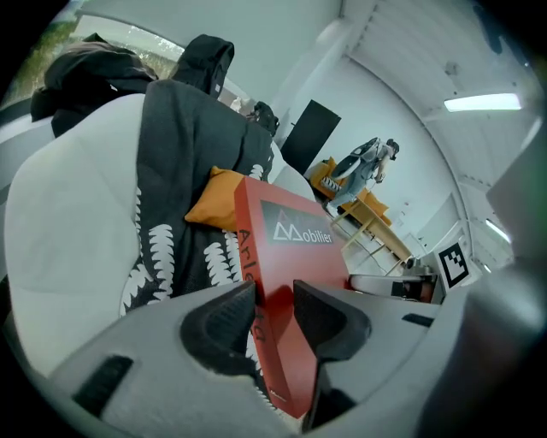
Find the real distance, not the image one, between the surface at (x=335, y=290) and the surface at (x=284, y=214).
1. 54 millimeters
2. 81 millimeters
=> 2. 81 millimeters
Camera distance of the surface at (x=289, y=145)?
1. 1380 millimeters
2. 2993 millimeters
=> 1. 1380 millimeters
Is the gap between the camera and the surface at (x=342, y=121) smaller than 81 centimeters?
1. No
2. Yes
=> 1. No
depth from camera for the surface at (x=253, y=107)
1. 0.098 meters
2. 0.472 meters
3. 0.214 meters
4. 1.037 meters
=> 4. 1.037 meters
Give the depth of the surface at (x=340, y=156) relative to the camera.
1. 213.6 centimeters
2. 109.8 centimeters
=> 1. 213.6 centimeters
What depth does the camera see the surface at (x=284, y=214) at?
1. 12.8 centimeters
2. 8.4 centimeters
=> 1. 12.8 centimeters
